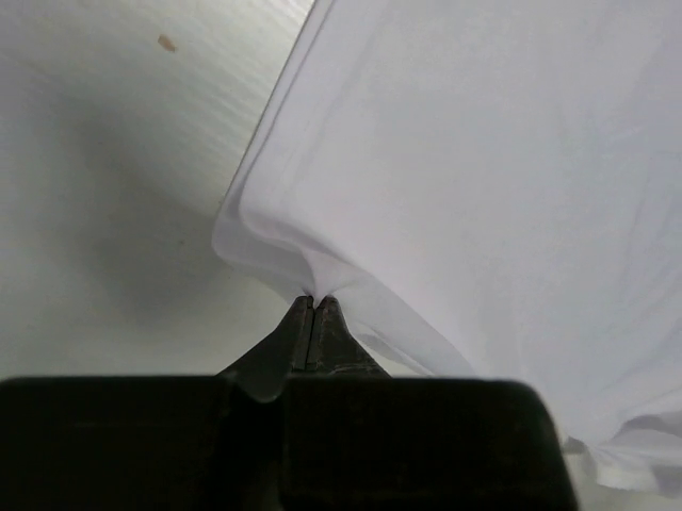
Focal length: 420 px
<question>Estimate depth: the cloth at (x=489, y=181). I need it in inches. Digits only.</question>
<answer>8.2</answer>
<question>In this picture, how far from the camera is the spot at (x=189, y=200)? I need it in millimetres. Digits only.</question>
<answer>175</answer>
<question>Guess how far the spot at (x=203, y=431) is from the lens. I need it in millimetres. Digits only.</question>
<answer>35</answer>
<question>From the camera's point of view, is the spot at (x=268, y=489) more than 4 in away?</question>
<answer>no</answer>
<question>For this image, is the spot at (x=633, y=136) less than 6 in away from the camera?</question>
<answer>no</answer>
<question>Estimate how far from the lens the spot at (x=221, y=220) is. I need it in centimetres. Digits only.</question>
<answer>18.3</answer>
